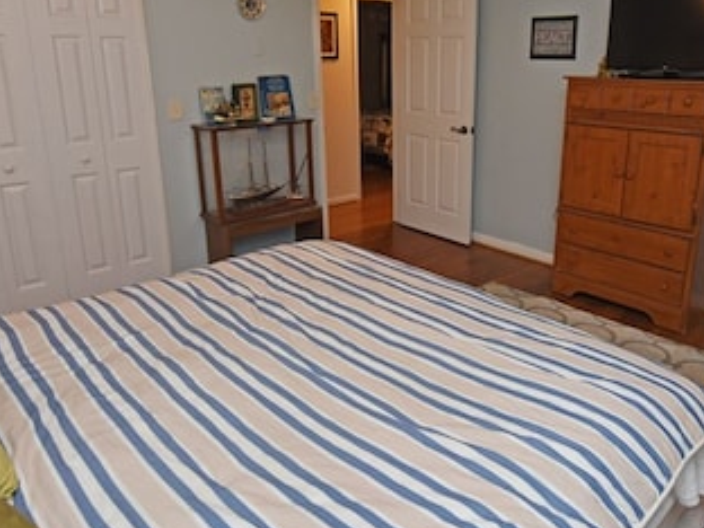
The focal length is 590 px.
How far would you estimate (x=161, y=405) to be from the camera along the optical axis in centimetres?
154

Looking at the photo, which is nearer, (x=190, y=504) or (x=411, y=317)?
(x=190, y=504)

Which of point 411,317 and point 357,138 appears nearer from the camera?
point 411,317

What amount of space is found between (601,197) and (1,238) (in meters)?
3.27

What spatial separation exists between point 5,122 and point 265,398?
2.53 meters

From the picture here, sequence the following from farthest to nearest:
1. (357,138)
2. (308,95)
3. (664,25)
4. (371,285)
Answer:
(357,138)
(308,95)
(664,25)
(371,285)

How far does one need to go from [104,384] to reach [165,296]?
555 mm

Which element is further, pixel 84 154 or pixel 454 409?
pixel 84 154

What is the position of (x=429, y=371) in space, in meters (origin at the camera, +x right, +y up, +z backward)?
(0.22, -0.28, -1.59)

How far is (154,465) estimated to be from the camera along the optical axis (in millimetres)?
1330

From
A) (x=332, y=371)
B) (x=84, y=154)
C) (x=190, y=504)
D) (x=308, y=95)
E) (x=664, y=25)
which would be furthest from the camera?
(x=308, y=95)

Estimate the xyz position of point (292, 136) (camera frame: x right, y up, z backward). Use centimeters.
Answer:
(-40, 91, -415)

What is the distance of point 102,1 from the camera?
3.30 metres

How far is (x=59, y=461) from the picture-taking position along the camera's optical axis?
1366 mm

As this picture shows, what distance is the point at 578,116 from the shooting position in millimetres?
3213

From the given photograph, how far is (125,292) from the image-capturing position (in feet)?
7.36

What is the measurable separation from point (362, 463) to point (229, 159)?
3093 millimetres

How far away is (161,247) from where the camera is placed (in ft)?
12.7

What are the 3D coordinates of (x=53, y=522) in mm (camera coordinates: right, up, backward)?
(-544, -471, -1213)

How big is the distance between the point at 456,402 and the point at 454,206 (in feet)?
10.8

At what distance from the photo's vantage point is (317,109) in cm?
427

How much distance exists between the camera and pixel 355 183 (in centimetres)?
593

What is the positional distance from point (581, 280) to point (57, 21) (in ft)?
10.7
